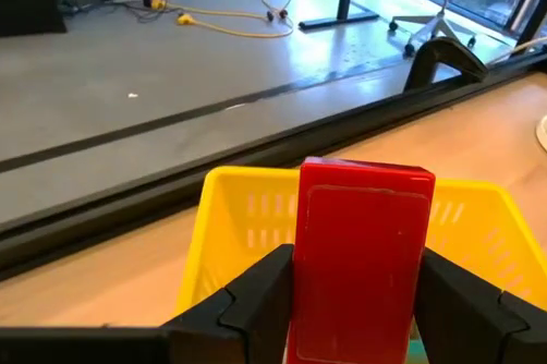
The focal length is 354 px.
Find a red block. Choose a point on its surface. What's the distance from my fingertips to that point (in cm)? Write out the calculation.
Where the fingertips would meet: pixel (349, 260), depth ≈ 11.0 cm
Red block: pixel (360, 270), depth ≈ 9.2 cm
Ahead = object depth - fingertip depth = 9.2 - 11.0 = -1.8 cm
Right of the fingertips ≈ 0.1 cm
Down from the fingertips ≈ 0.0 cm
Distance = √(ahead² + right² + down²) = √((-1.8)² + 0.1² + 0.0²) = 1.8 cm
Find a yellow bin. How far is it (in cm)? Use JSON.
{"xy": [221, 234], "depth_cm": 16.6}
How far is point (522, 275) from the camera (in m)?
0.16
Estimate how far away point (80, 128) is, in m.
1.50
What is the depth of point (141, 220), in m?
0.20
